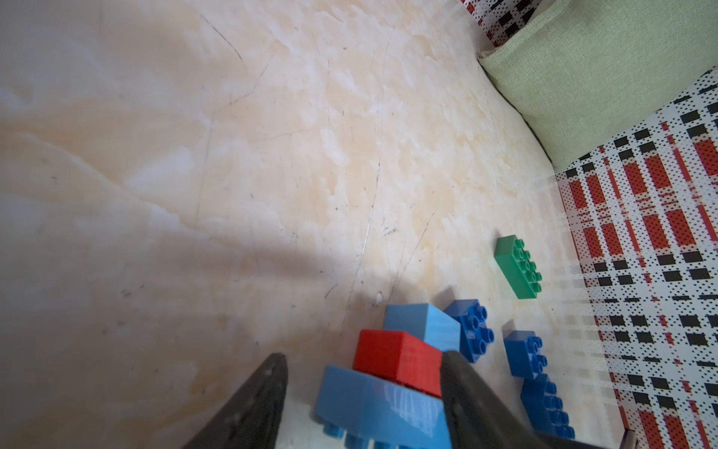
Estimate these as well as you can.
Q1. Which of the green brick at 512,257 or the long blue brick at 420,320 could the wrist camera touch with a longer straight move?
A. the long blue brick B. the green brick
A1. B

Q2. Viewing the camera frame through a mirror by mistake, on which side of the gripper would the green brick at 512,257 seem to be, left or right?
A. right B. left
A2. B

